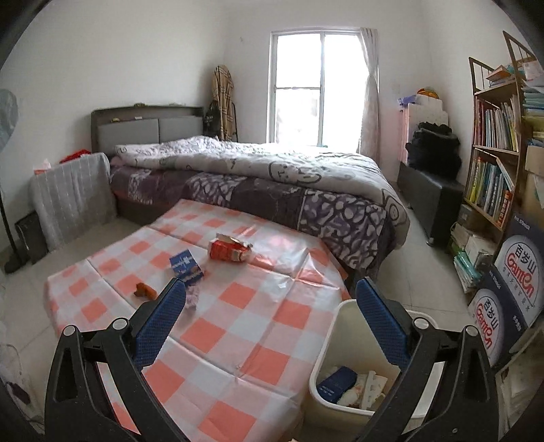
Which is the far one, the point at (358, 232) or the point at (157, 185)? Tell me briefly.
Farther: the point at (157, 185)
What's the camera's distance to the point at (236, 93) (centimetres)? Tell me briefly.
Estimated at 260 centimeters.
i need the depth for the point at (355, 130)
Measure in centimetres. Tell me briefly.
Looks like 229 centimeters.
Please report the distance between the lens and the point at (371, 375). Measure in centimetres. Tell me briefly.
Roughly 36 centimeters from the viewpoint.
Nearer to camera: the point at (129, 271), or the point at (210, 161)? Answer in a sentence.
Pretty sure it's the point at (129, 271).
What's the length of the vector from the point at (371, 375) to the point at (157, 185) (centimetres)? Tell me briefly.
Best guess: 114 centimeters.
